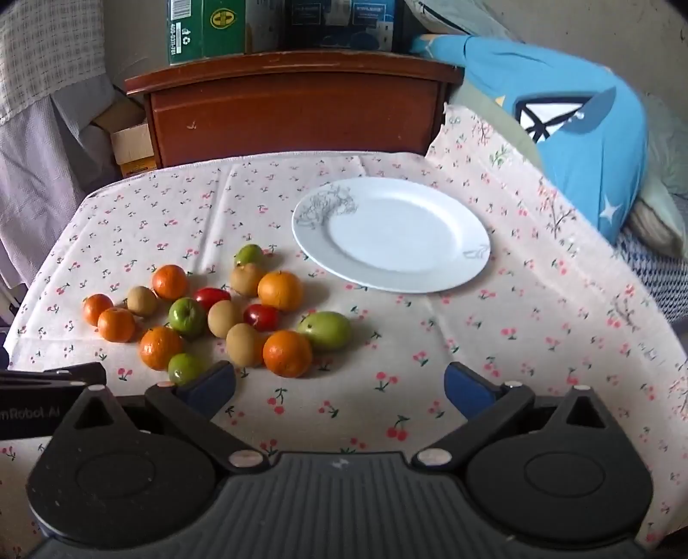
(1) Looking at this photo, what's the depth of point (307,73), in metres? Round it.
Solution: 0.36 metres
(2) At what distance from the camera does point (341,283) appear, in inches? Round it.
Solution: 11 inches
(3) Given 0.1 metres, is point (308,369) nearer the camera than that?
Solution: no
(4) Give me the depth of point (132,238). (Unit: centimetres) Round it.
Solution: 31 centimetres
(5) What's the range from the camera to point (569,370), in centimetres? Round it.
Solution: 21 centimetres
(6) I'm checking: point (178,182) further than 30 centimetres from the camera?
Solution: yes
